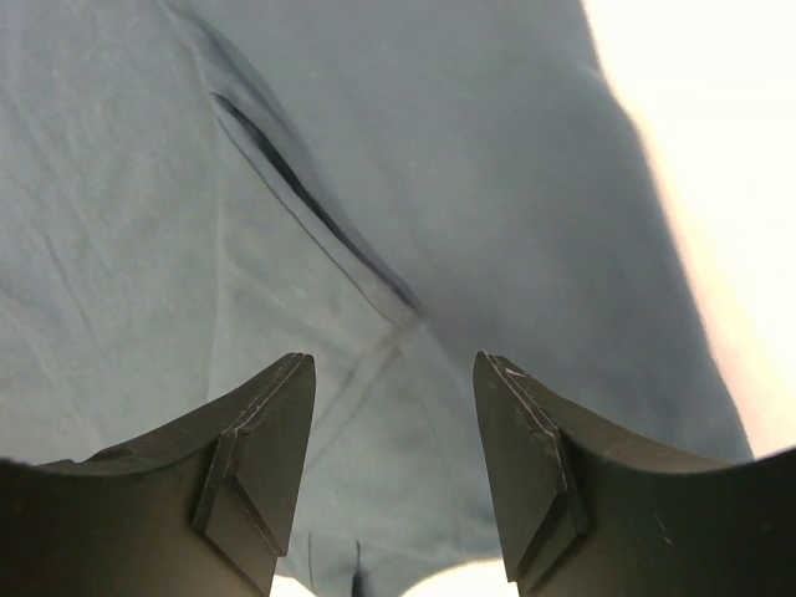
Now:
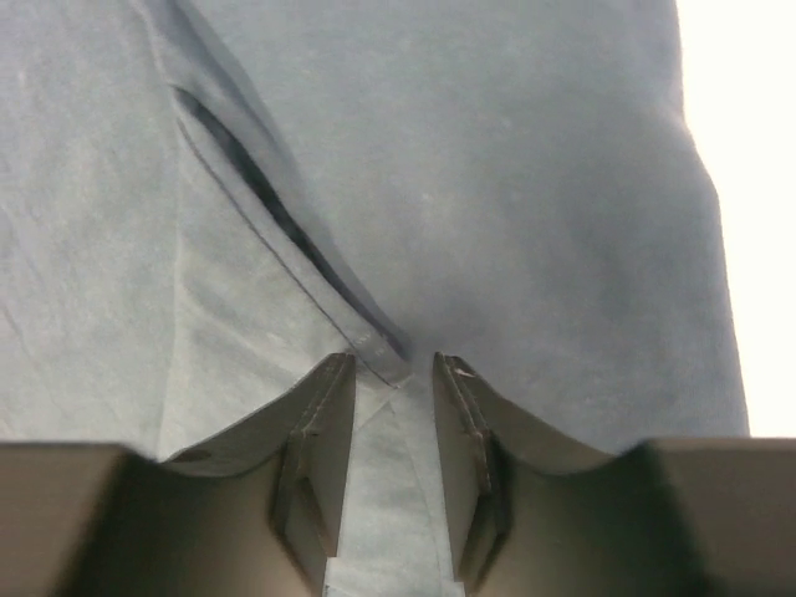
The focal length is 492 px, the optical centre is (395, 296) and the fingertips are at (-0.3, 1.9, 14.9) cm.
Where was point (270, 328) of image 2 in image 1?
[293, 284]
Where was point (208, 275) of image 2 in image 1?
[243, 241]
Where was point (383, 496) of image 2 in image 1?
[400, 441]
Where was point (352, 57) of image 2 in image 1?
[348, 61]
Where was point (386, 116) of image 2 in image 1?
[377, 102]
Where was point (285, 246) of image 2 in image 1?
[303, 211]
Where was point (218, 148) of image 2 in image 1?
[248, 137]
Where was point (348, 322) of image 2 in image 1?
[357, 272]
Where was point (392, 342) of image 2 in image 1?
[396, 290]
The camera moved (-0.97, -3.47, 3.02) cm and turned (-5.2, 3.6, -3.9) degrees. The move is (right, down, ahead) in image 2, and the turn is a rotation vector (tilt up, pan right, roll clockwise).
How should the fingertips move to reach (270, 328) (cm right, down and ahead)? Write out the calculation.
In image 1: (293, 284)
Lens distortion: small
With the camera's turn undone = (293, 284) rotated by (5.2, -3.6, 3.9) degrees = (262, 230)
Parallax in y = 230 - 328 = -98 px
Pixels from centre = 230 - 296 = -66 px
Depth = (focal length * move down - pixels from centre * move ahead) / parallax = (492 * (-3.47) - (-66) * 3.02) / (-98) = (-1707.24 - (-199.32)) / (-98) = -1507.92 / (-98) = 15.4 cm
Right of the camera = (x - centre x) * depth / focal length = (270 - 395) * 15.4 / 492 = -3.9 cm
Down from the camera = (y - centre y) * depth / focal length = (328 - 296) * 15.4 / 492 = 1.0 cm
Offset = (right, down, depth) - fingertips = (-3.9, 1.0, 15.4) - (-0.3, 1.9, 14.9) = (-3.6, -0.9, 0.5) cm
Between the fingers? maybe
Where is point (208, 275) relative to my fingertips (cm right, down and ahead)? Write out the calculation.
In image 1: (243, 241)
Lens distortion: small
With the camera's turn undone = (243, 241) rotated by (5.2, -3.6, 3.9) degrees = (212, 182)
Parallax in y = 182 - 275 = -93 px
Pixels from centre = 182 - 296 = -114 px
Depth = (focal length * move down - pixels from centre * move ahead) / parallax = (492 * (-3.47) - (-114) * 3.02) / (-93) = (-1707.24 - (-344.28)) / (-93) = -1362.96 / (-93) = 14.7 cm
Right of the camera = (x - centre x) * depth / focal length = (208 - 395) * 14.7 / 492 = -5.6 cm
Down from the camera = (y - centre y) * depth / focal length = (275 - 296) * 14.7 / 492 = -0.6 cm
Offset = (right, down, depth) - fingertips = (-5.6, -0.6, 14.7) - (-0.3, 1.9, 14.9) = (-5.3, -2.5, -0.2) cm
Between the fingers? no
